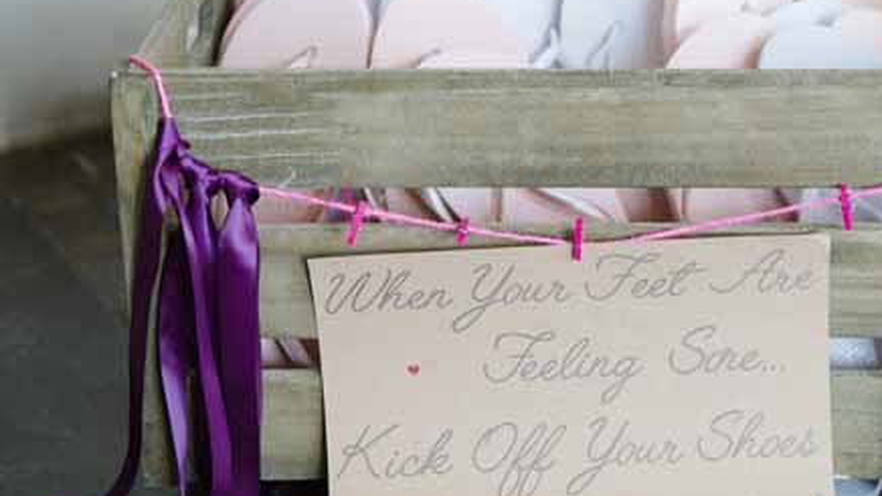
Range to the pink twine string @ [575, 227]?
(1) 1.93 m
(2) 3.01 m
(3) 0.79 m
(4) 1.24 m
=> (4)
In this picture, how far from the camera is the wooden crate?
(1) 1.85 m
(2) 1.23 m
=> (2)
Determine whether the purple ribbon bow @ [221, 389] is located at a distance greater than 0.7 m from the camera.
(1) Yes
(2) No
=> (1)
